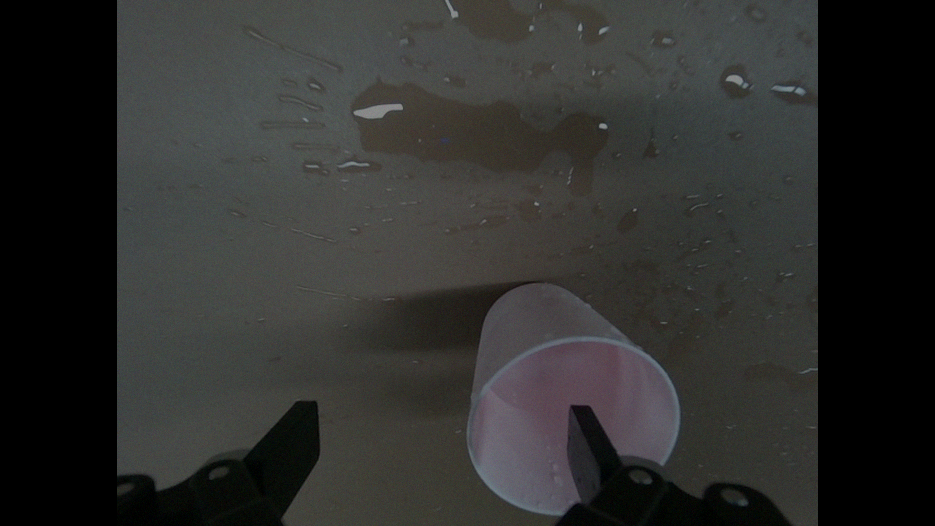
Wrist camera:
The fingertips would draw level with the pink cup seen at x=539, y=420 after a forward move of 4.0cm.
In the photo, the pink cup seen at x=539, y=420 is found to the right of the gripper.
